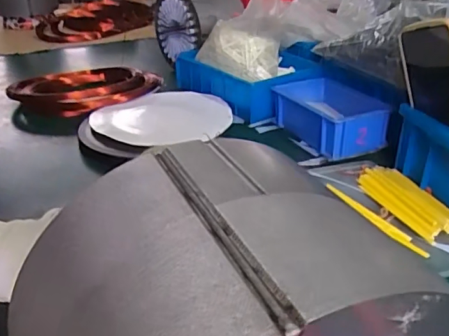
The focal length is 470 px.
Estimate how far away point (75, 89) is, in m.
0.744
